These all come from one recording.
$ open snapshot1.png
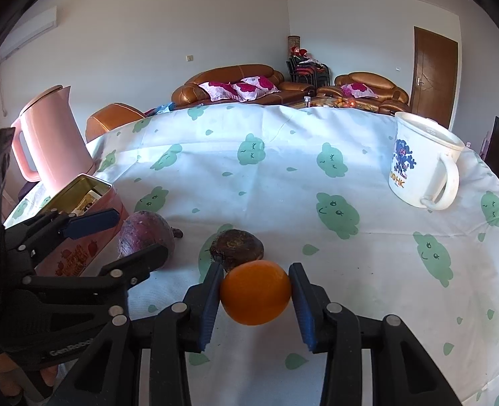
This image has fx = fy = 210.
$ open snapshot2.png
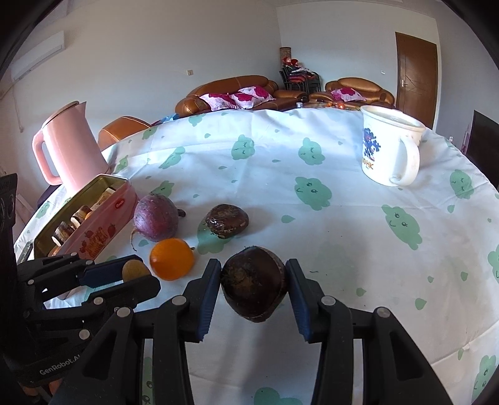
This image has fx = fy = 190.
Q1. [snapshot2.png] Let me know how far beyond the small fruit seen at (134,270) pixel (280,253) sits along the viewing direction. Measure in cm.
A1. 4.7 cm

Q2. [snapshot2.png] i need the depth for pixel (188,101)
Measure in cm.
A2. 215.1 cm

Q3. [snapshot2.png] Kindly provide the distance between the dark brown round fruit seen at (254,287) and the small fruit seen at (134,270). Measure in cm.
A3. 8.8 cm

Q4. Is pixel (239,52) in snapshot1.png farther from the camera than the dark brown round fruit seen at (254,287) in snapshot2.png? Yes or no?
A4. Yes

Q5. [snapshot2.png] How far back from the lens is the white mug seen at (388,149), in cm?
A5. 18.5 cm

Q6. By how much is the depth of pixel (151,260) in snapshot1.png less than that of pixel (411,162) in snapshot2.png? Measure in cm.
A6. 3.1 cm

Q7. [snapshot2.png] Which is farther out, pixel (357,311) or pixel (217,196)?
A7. Pixel (217,196)

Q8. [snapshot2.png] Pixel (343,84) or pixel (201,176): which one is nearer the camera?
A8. Pixel (201,176)

